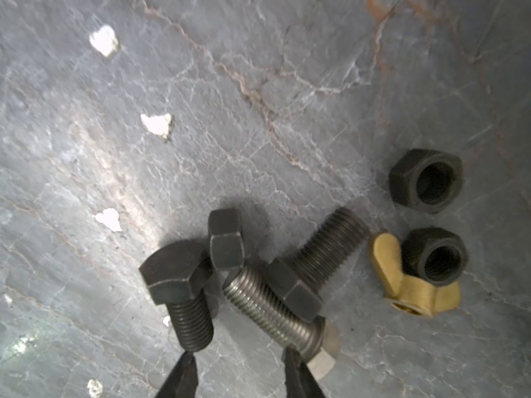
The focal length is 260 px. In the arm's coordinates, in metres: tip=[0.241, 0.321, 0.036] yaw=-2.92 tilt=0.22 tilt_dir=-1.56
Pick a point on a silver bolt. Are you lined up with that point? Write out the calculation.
Silver bolt: pixel (274, 313)
Spot straight below the gripper: (241, 324)
Error right in the picture ≈ 0.012 m
Error up in the picture ≈ 0.016 m
Picture right, in the arm's axes = (cos(yaw), sin(yaw)) = (cos(-2.92), sin(-2.92)) = (-0.976, -0.220)
Picture up, in the arm's axes = (-sin(yaw), cos(yaw)) = (0.220, -0.976)
Move = error right × picture right + error up × picture up = 0.012 × (-0.976, -0.220) + 0.016 × (0.220, -0.976) = (-0.008, -0.018) m
New position = tip + move = (0.241, 0.321) + (-0.008, -0.018) = (0.233, 0.303) m
Distance to move = √((-0.008)² + (-0.018)²) = 0.01970 m
Lined up (within 0.02 m)? 0.01970 < 0.02, so yes
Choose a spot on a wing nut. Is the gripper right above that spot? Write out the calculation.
Wing nut: pixel (413, 293)
Spot straight below the gripper: (241, 324)
Error right in the picture ≈ 0.067 m
Error up in the picture ≈ 0.023 m
Picture right, in the arm's axes = (cos(yaw), sin(yaw)) = (cos(-2.92), sin(-2.92)) = (-0.976, -0.220)
Picture up, in the arm's axes = (-sin(yaw), cos(yaw)) = (0.220, -0.976)
Move = error right × picture right + error up × picture up = 0.067 × (-0.976, -0.220) + 0.023 × (0.220, -0.976) = (-0.060, -0.037) m
New position = tip + move = (0.241, 0.321) + (-0.060, -0.037) = (0.181, 0.284) m
Distance to move = √((-0.060)² + (-0.037)²) = 0.070 m
Lined up (within 0.02 m)? 0.070 ≥ 0.02, so no
